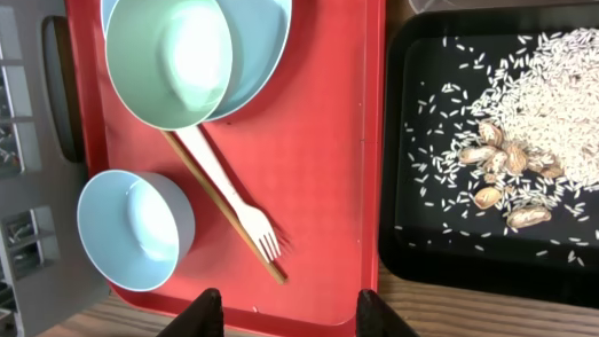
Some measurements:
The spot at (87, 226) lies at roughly 36.4 cm from the camera.
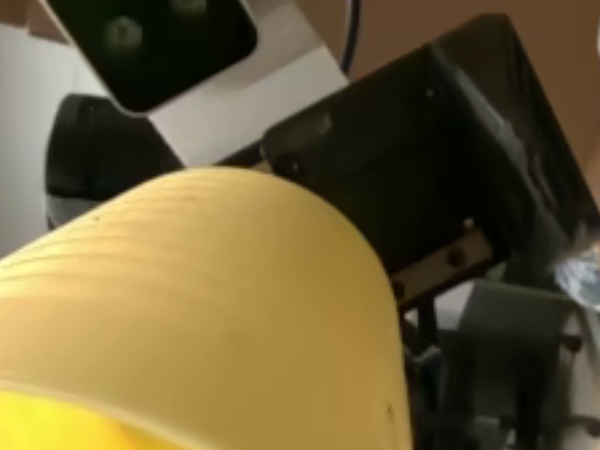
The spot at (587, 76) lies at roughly 89.7 cm from the camera.
